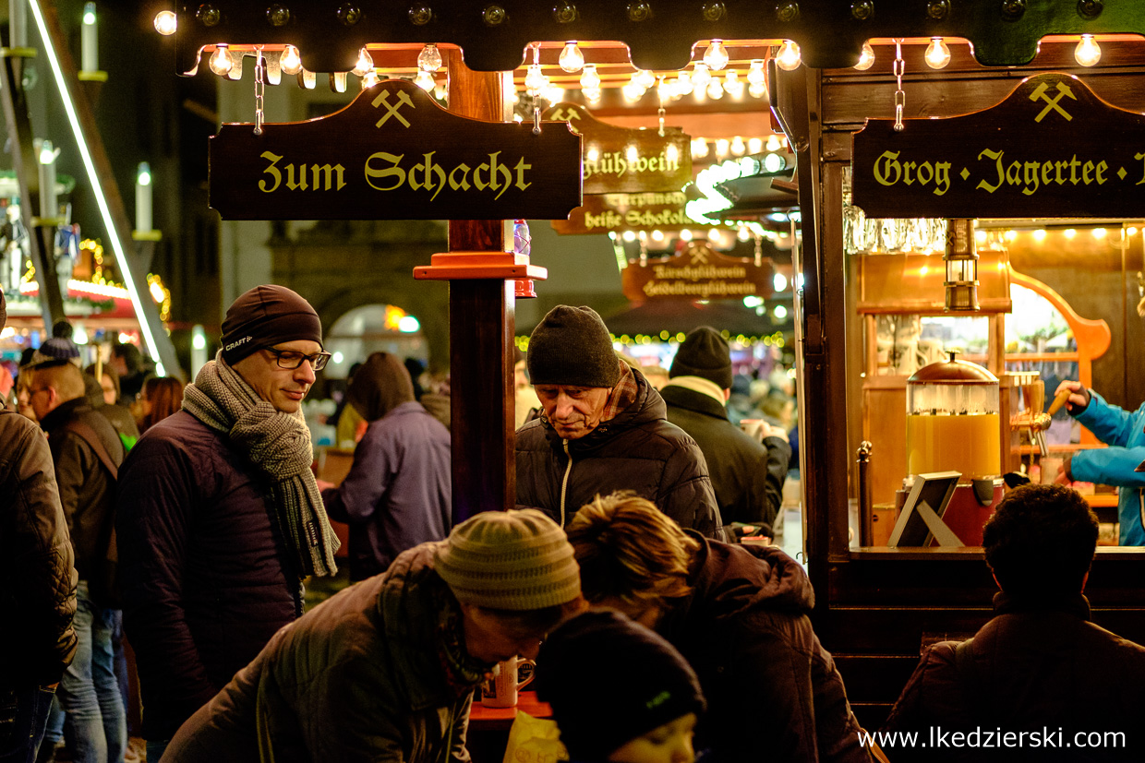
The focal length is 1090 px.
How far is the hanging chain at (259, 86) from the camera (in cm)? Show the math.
Endpoints: (259, 48), (258, 135)
True span: about 28.3 cm
Apparent span = sqrt((259 - 258)^2 + (135 - 48)^2) = 87 px
Depth = focal length * true span / apparent span = 1090 * 28.3 / 87 = 354.6 cm
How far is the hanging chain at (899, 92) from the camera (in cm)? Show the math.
Endpoints: (899, 39), (899, 131)
True span: about 28.6 cm
Apparent span = 131 - 39 = 92 px
Depth = focal length * true span / apparent span = 1090 * 28.6 / 92 = 338.8 cm
